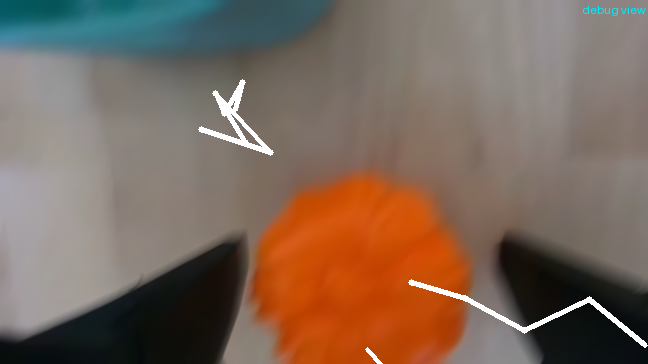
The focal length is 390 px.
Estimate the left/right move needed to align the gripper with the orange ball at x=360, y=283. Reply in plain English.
0.5 centimeters to the left to line up with the orange ball at x=360, y=283.

